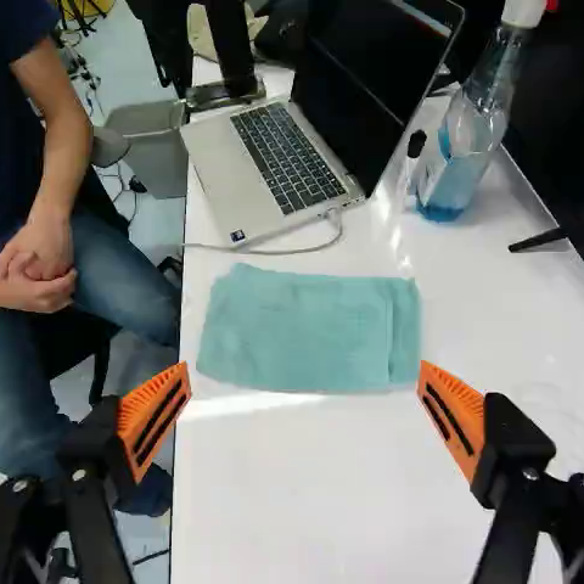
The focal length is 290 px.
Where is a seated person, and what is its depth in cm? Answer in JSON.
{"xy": [45, 260], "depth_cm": 52.6}
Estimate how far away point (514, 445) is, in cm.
10.2
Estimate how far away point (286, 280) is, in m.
0.36
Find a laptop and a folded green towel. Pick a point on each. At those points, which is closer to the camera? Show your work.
Laptop: pixel (282, 159), depth ≈ 47.2 cm
Folded green towel: pixel (308, 327), depth ≈ 32.9 cm
Compare the depths: 32.9 < 47.2
Answer: folded green towel
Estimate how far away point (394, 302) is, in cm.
32.8
